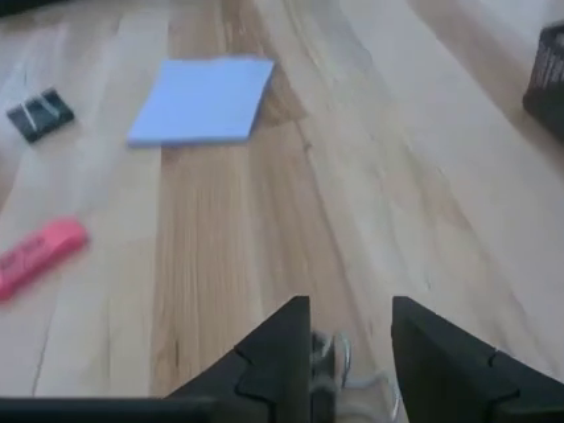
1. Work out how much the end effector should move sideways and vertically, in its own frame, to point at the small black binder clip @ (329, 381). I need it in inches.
left by 0.2 in and down by 1.4 in
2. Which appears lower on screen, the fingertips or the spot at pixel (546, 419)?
the spot at pixel (546, 419)
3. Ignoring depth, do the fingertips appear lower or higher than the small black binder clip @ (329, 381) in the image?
higher
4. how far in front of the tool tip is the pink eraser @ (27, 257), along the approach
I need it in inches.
3.1 in
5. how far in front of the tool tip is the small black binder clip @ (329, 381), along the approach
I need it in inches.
0.6 in
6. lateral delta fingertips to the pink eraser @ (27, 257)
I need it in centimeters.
left by 13.7 cm
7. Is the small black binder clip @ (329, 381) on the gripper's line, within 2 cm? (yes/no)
no
